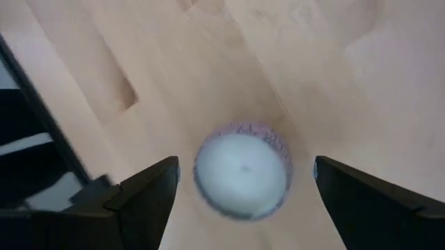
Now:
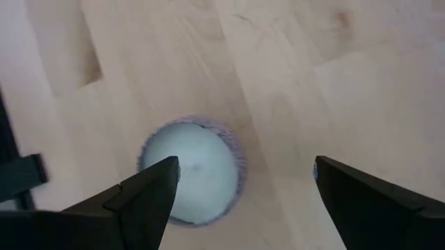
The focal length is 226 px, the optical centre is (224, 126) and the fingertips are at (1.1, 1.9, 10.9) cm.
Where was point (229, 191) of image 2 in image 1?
[280, 186]
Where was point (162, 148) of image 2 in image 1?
[211, 157]
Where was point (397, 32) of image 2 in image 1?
out of view
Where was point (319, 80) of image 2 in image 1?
[350, 61]
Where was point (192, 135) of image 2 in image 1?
[238, 143]
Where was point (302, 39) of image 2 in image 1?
[326, 21]
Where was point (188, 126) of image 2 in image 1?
[233, 136]
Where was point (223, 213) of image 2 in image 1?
[277, 205]
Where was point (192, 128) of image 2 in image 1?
[237, 138]
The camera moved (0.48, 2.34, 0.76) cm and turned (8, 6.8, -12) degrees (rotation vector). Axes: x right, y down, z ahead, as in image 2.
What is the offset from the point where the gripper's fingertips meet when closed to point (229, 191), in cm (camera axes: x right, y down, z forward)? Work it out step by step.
Same point in image 1: (280, 186)
Lens distortion: small
With the camera's turn undone = (280, 186) rotated by (-8, -6.8, 12) degrees = (237, 228)
Shift in y = 228 − 191 = 37 px
Pixels from centre = 228 − 126 = 102 px
Depth = (focal length × move down − pixels from centre × move ahead) / shift = (226 × 2.34 − 102 × 0.76) / 37 = (528.84 − 77.52) / 37 = 451.32 / 37 = 12.2 cm
Right of the camera = (x − centre x) × depth / focal length = (229 − 224) × 12.2 / 226 = 0.3 cm
Down from the camera = (y − centre y) × depth / focal length = (191 − 126) × 12.2 / 226 = 3.5 cm
Offset = (right, down, depth) − fingertips = (0.3, 3.5, 12.2) − (1.1, 1.9, 10.9) = (-0.8, 1.6, 1.3) cm
Between the fingers? no
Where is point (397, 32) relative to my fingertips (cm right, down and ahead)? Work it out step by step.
Same point in image 1: out of view, so can't triangulate
Estimated depth ≈ 13.1 cm
Right of the camera ≈ 10.2 cm
Down from the camera ≈ -5.6 cm
Offset = (right, down, depth) − fingertips = (10.2, -5.6, 13.1) − (1.1, 1.9, 10.9) = (9.1, -7.5, 2.2) cm
Between the fingers? no
